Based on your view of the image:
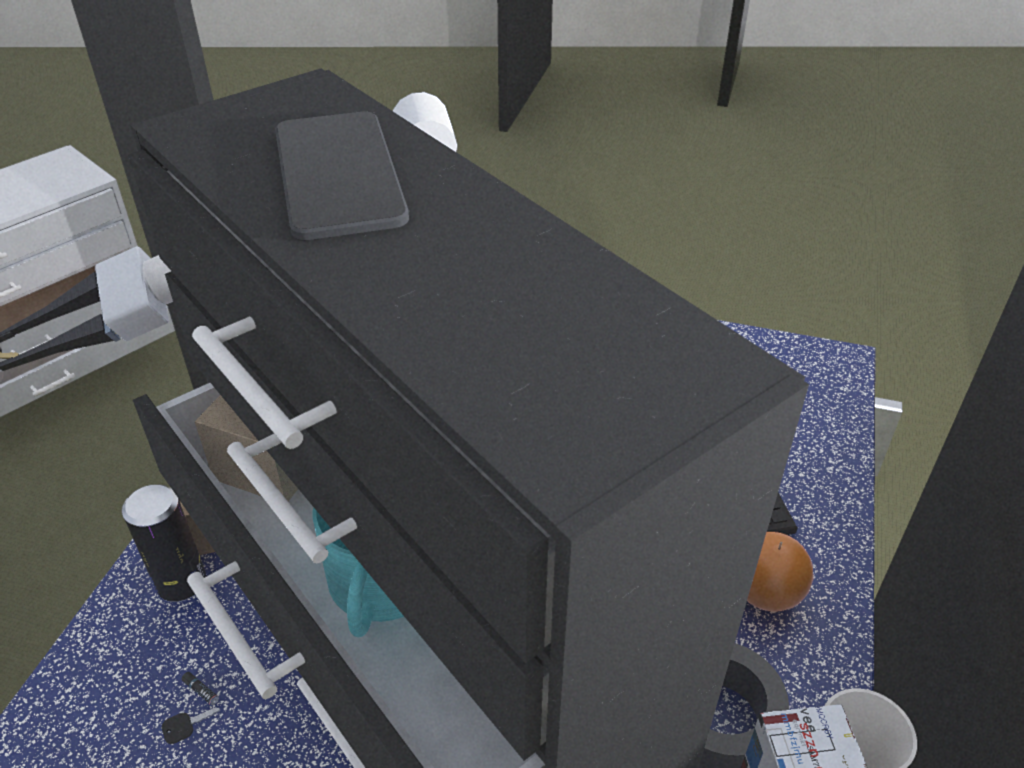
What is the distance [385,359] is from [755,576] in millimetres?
593

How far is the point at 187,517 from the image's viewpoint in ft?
3.224

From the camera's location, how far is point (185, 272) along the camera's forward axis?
0.667 metres

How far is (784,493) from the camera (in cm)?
109.2

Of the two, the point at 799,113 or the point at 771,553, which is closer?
the point at 771,553

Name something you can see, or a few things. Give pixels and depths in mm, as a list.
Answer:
- can (163, 540): 912 mm
- phone (338, 176): 590 mm

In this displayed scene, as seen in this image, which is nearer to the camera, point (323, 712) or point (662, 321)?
point (662, 321)

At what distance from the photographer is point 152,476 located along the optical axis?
2257 mm

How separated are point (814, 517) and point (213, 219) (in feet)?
2.503

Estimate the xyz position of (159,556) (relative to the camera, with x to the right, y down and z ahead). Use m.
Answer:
(-0.352, 0.172, 0.925)

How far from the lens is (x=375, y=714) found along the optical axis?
1.835 ft

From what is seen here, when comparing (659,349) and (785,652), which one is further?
(785,652)

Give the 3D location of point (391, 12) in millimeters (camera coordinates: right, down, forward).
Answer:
(-532, -1641, 4090)

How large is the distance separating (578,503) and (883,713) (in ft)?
1.804

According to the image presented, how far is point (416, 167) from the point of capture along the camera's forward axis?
61.5cm

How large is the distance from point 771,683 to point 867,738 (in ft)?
0.301

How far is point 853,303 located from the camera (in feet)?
9.080

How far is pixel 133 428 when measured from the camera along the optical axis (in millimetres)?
2380
